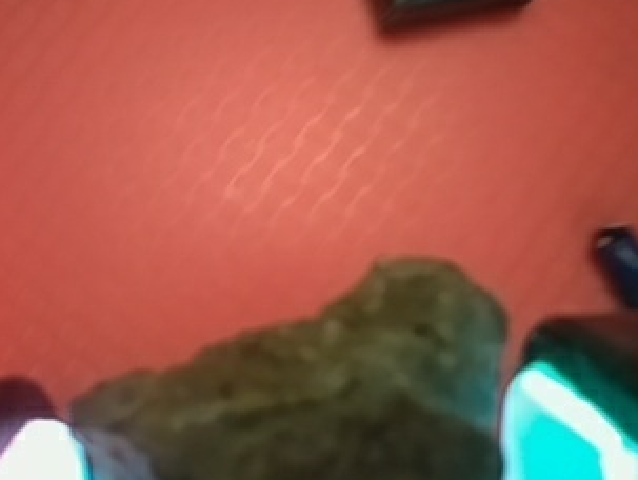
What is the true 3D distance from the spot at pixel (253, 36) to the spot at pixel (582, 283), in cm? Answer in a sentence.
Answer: The distance of the spot at pixel (253, 36) from the spot at pixel (582, 283) is about 12 centimeters.
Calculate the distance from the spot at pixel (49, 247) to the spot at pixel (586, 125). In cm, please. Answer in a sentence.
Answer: distance from the spot at pixel (49, 247) to the spot at pixel (586, 125) is roughly 17 centimeters
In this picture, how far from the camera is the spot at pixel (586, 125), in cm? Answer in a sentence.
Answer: Looking through the camera, the spot at pixel (586, 125) is about 21 centimeters away.
